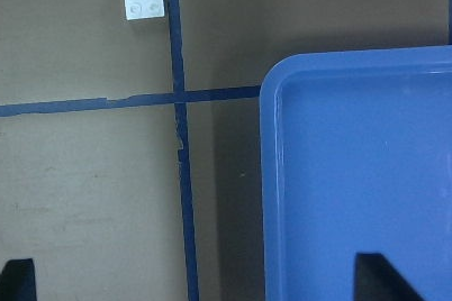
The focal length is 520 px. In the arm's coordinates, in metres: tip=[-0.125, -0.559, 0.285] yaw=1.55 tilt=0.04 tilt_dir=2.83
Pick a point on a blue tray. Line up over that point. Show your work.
Blue tray: at (386, 140)
Spot straight below the gripper: (163, 120)
Gap right in the image ≈ 0.194 m
Gap up in the image ≈ -0.022 m
Image right, in the arm's axes = (cos(yaw), sin(yaw)) = (cos(1.55), sin(1.55)) = (0.021, 1.000)
Image up, in the arm's axes = (-sin(yaw), cos(yaw)) = (-1.000, 0.021)
Move = gap right · image right + gap up · image up = 0.194 · (0.021, 1.000) + (-0.022) · (-1.000, 0.021) = (0.026, 0.194) m
Goal = tip + move = (-0.125, -0.559) + (0.026, 0.194) = (-0.099, -0.365) m
Distance to move = √(0.026² + 0.194²) = 0.196 m
Lined up already (within 0.02 m)? 0.196 ≥ 0.02, so no
